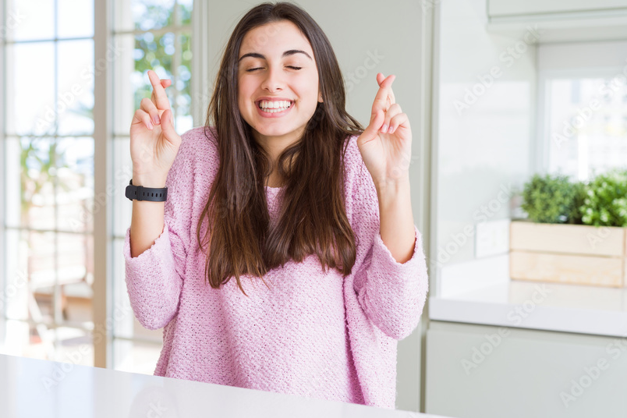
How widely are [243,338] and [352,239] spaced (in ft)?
0.82

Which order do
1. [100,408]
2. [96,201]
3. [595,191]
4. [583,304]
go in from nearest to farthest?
[100,408] < [583,304] < [595,191] < [96,201]

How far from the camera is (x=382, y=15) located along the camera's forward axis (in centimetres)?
170

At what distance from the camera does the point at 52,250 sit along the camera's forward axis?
276cm

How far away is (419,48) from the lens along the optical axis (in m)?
1.66

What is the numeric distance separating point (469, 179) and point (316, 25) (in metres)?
0.82

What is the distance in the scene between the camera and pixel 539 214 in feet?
6.52

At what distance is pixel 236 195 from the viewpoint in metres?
1.16

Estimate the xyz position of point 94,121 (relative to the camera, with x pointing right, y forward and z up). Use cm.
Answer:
(-85, 251, 34)

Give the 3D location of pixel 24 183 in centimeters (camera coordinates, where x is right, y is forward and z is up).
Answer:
(-125, 277, 11)

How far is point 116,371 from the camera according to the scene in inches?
31.8

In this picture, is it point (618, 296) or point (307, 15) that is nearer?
point (307, 15)

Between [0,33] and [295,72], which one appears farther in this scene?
[0,33]

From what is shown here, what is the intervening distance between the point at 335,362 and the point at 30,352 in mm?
2203

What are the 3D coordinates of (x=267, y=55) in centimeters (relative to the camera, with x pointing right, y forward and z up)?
(-8, 112, 26)

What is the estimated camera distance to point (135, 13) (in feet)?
8.10

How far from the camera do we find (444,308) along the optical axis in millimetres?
1676

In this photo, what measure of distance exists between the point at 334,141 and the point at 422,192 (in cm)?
57

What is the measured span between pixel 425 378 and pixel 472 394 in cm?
12

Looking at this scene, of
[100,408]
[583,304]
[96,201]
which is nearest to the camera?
[100,408]

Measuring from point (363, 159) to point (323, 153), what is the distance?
128 millimetres

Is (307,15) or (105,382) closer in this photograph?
(105,382)

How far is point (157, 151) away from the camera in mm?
1093
